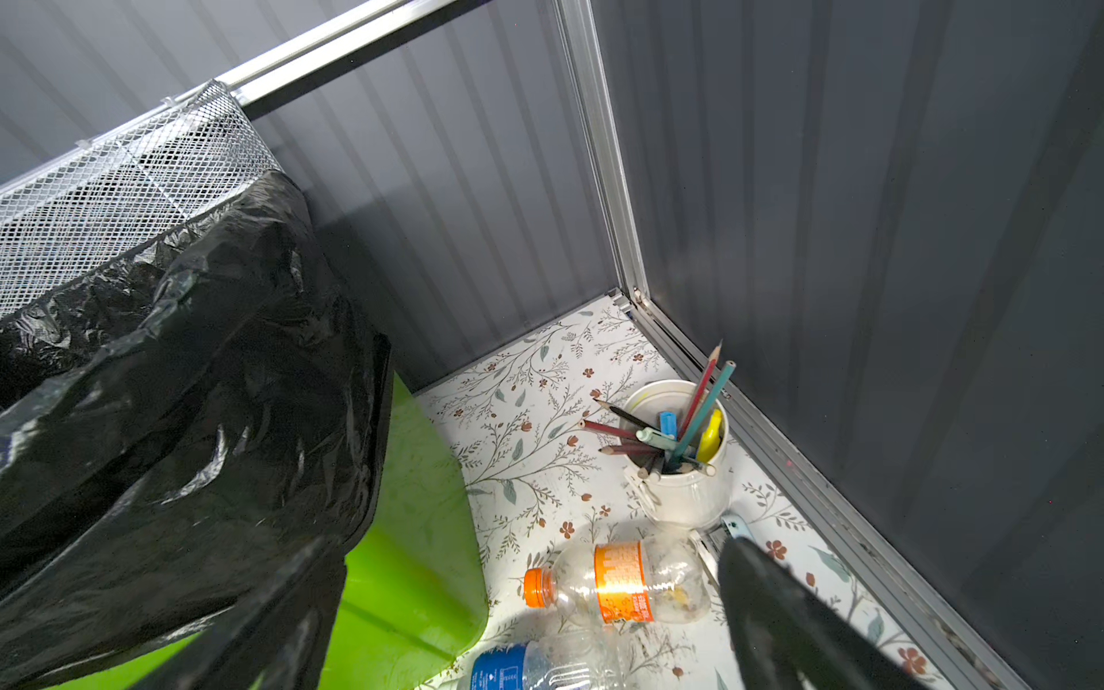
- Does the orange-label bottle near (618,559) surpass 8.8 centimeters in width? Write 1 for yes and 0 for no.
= 0
